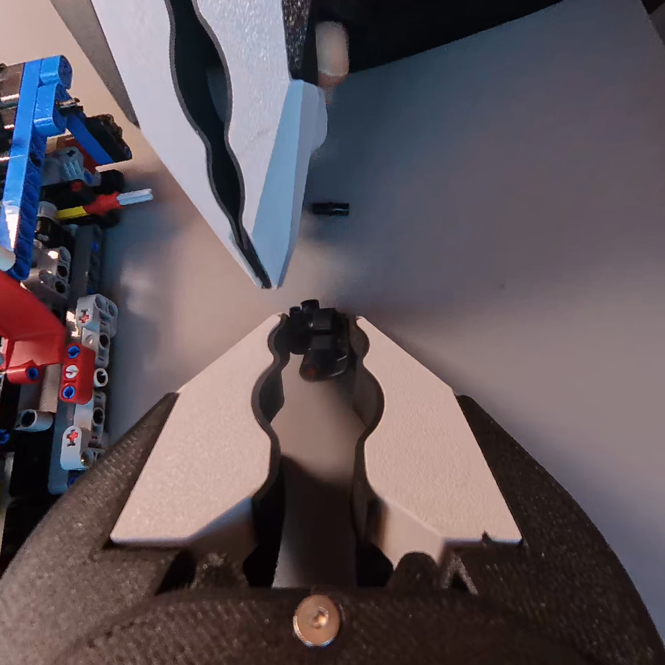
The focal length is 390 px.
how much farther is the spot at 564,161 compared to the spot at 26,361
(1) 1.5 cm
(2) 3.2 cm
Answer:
2
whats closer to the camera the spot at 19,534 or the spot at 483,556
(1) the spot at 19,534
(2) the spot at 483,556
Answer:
2
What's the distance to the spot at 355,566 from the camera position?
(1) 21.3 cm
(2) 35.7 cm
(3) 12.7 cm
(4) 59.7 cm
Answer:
3
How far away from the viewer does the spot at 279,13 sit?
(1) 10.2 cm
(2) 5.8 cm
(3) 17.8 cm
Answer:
1
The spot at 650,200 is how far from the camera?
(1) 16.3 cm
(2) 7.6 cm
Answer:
1
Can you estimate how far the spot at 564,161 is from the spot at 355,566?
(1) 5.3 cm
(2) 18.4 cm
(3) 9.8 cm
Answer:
2
